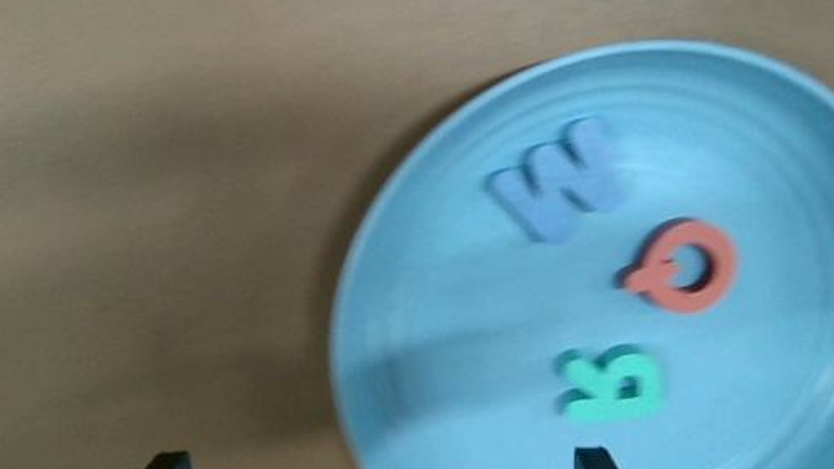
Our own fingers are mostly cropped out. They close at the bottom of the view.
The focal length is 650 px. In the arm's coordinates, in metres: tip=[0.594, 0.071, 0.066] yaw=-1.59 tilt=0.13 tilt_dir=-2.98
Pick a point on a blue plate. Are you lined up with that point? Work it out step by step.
Blue plate: at (756, 402)
Spot straight below the gripper: (389, 354)
Offset right in the image ≈ 0.135 m
Offset up in the image ≈ -0.027 m
Image right, in the arm's axes = (cos(yaw), sin(yaw)) = (cos(-1.59), sin(-1.59)) = (-0.019, -1.000)
Image up, in the arm's axes = (-sin(yaw), cos(yaw)) = (1.000, -0.019)
Move = offset right × image right + offset up × image up = 0.135 × (-0.019, -1.000) + (-0.027) × (1.000, -0.019) = (-0.030, -0.134) m
New position = tip + move = (0.594, 0.071) + (-0.030, -0.134) = (0.564, -0.063) m
Distance to move = √((-0.030)² + (-0.134)²) = 0.137 m
Lined up (within 0.02 m)? 0.137 ≥ 0.02, so no
